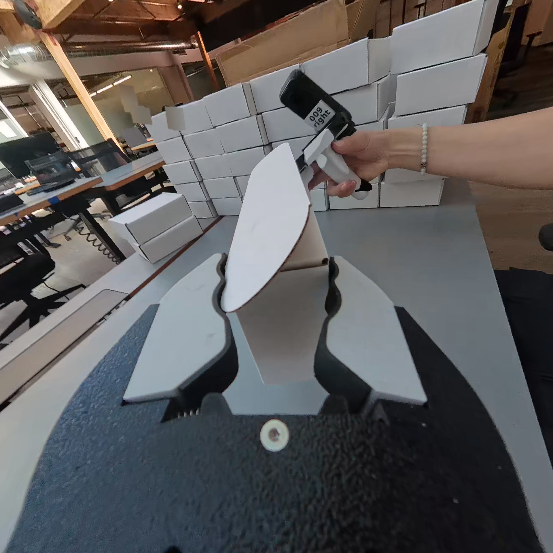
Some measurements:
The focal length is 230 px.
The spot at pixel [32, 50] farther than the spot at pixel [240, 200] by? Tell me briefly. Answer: Depth difference is 403.6 centimeters.
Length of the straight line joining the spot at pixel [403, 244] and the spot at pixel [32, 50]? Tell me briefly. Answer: I'd say 801.7 centimeters.
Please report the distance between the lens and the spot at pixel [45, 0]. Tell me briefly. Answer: Approximately 416.7 centimeters.
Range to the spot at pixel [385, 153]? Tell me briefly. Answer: Close to 34.0 centimeters.
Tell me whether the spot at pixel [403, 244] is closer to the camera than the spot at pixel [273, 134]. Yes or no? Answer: Yes
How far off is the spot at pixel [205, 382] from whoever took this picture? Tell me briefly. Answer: Somewhere near 6.6 centimeters.
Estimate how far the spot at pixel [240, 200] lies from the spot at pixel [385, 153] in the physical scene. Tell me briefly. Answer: Roughly 37.8 centimeters in a straight line.
